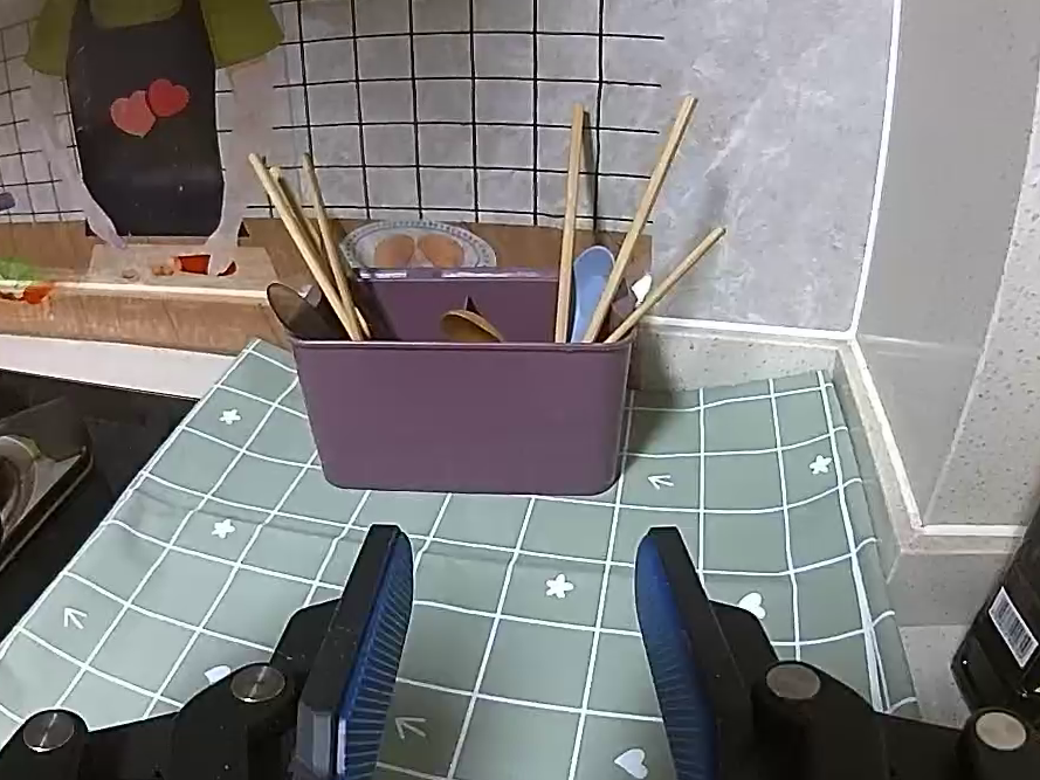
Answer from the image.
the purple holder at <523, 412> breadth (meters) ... 0.18
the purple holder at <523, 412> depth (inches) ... 15
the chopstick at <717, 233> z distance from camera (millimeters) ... 438
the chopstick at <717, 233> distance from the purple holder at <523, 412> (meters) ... 0.17
